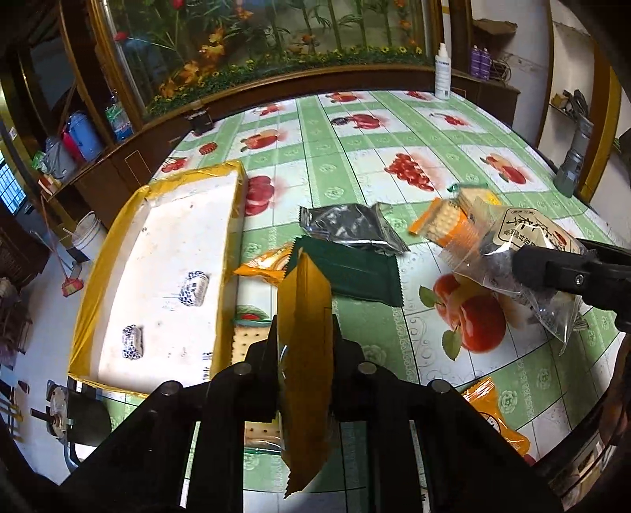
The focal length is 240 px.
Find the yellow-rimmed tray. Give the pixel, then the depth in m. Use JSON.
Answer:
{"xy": [165, 252], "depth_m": 0.267}

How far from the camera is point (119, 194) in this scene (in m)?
1.15

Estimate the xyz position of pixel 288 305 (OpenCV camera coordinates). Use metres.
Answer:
(-0.006, 0.018, 0.095)

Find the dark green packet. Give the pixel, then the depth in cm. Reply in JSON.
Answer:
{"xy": [350, 272], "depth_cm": 18.4}

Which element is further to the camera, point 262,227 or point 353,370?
point 262,227

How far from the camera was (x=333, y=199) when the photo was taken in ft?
0.89

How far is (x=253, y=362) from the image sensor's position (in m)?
0.09

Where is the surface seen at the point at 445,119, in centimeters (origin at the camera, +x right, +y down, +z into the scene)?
(29.7, -29.3, 38.6)

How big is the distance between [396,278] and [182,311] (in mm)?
197

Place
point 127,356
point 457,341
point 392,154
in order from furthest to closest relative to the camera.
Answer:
1. point 392,154
2. point 127,356
3. point 457,341

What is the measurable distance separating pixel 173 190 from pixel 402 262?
1.066 feet

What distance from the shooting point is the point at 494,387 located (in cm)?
11.6

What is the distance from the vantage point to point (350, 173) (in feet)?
0.98

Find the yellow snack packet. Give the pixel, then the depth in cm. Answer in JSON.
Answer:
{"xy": [303, 315], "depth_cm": 9.0}

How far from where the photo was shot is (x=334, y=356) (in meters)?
0.09

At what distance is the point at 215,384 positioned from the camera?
71mm

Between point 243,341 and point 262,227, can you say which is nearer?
point 243,341

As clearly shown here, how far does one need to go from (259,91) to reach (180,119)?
45.8 cm

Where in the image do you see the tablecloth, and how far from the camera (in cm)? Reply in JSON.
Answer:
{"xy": [355, 157], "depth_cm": 32.2}

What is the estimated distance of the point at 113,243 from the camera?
249 mm

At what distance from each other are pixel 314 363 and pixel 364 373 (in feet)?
0.06
